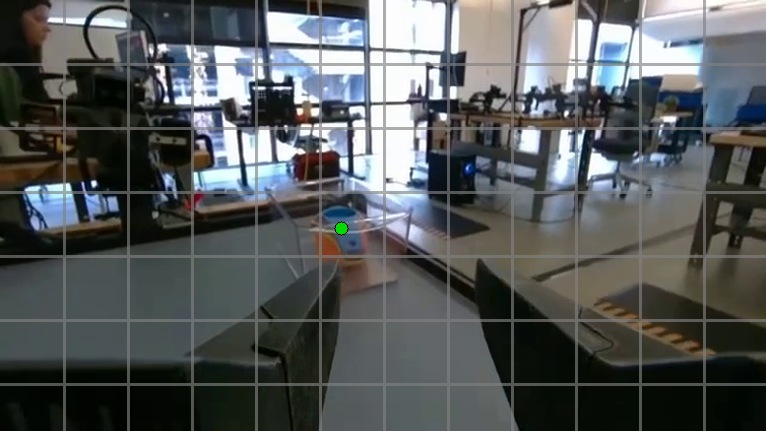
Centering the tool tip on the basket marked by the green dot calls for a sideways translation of 64 mm to the left.
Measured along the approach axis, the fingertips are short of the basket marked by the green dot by 375 mm.
